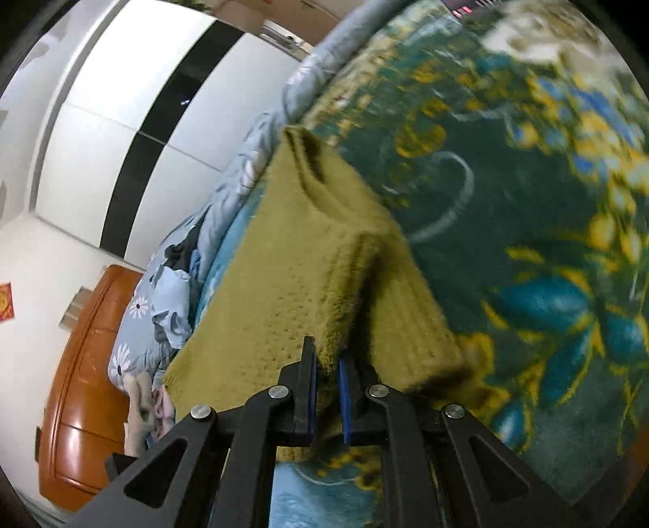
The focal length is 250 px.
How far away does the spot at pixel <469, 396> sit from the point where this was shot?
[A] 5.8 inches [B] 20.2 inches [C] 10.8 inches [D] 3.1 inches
D
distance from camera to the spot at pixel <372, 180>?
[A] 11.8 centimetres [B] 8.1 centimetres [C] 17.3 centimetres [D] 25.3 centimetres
C
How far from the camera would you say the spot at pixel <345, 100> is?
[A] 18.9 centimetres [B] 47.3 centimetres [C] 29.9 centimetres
C
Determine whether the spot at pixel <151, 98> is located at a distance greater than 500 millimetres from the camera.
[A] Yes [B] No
A
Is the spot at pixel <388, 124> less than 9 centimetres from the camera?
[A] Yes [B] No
B
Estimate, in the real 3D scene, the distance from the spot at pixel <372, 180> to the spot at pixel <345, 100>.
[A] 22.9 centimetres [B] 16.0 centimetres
A
